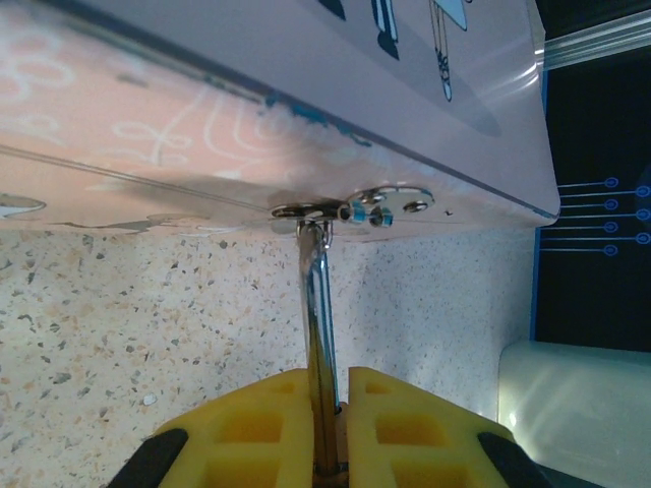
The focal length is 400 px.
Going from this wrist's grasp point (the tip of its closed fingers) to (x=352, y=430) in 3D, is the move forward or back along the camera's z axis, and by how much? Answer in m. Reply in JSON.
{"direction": "back", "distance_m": 0.030}

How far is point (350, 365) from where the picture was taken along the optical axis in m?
0.229

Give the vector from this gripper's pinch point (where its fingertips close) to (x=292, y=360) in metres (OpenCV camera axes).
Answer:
(-0.017, 0.022, 0.099)

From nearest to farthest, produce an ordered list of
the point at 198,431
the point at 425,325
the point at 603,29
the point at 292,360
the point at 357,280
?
1. the point at 198,431
2. the point at 292,360
3. the point at 357,280
4. the point at 425,325
5. the point at 603,29

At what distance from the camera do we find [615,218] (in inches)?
23.81

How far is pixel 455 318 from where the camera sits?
35.0 centimetres

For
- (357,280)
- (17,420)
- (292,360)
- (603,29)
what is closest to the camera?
(17,420)

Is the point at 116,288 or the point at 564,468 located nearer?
the point at 116,288

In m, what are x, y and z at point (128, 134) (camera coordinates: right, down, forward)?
(-0.022, -0.012, 0.045)

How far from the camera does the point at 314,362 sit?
0.238ft

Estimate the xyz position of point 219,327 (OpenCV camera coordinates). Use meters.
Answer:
(-0.043, 0.034, 0.160)

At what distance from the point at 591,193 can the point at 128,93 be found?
0.752 meters

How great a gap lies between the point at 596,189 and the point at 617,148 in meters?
0.072

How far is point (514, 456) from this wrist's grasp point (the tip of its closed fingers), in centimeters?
4.5

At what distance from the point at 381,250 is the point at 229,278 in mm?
120

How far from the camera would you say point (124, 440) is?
13.1cm

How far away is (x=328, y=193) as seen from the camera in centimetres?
6.9

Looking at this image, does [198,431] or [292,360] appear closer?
[198,431]

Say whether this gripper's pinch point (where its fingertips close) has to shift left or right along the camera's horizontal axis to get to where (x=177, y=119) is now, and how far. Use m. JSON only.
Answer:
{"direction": "left", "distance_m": 0.017}

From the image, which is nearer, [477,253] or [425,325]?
[425,325]

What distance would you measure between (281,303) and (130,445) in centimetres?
8.1

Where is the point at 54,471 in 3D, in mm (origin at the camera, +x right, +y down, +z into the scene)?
(-80, 67, 115)

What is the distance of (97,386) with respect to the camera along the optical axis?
12.4cm

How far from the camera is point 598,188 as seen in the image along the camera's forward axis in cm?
63.0

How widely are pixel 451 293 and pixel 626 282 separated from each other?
40.5 cm

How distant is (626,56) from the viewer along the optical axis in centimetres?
65.4

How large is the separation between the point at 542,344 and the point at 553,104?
0.467 m
